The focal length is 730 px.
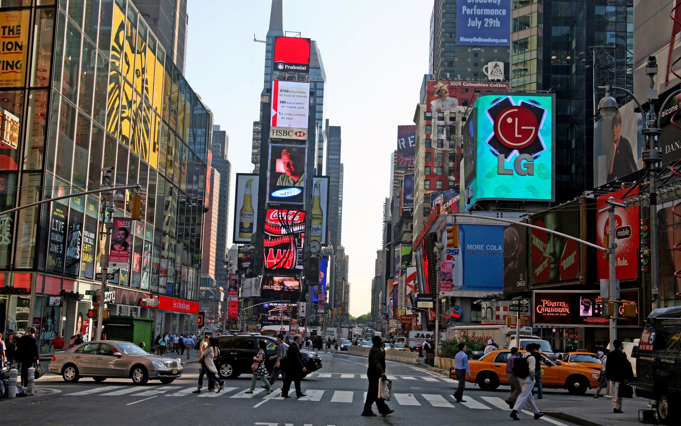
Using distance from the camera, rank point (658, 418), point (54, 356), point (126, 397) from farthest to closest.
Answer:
point (54, 356) → point (126, 397) → point (658, 418)

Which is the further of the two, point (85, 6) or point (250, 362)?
point (85, 6)

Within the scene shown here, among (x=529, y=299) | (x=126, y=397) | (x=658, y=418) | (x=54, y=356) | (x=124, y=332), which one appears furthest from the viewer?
(x=529, y=299)

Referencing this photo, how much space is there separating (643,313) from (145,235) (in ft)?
128

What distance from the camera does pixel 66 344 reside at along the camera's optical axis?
46.6m

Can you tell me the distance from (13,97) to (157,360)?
77.4 ft

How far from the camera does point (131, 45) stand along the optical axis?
56.7 metres

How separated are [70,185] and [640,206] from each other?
32.6 meters

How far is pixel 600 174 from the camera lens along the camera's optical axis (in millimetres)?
63844

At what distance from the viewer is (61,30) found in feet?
142

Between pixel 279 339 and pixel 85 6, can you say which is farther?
pixel 85 6

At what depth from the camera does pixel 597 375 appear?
90.1ft

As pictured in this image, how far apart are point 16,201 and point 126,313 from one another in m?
18.1

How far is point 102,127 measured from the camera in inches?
1980

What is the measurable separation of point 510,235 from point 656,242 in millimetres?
48676

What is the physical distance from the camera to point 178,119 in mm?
71812

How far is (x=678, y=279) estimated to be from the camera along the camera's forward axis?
37688 mm

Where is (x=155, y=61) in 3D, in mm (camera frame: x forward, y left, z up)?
(63562, 16021, 13143)

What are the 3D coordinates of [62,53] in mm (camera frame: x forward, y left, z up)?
(43375, 16417, 9424)

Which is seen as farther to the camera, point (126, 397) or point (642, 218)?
point (642, 218)

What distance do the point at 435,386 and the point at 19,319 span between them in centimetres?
2398

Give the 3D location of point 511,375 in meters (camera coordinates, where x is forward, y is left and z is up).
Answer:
(18.77, -4.37, -4.16)

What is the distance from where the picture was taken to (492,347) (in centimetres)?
3316
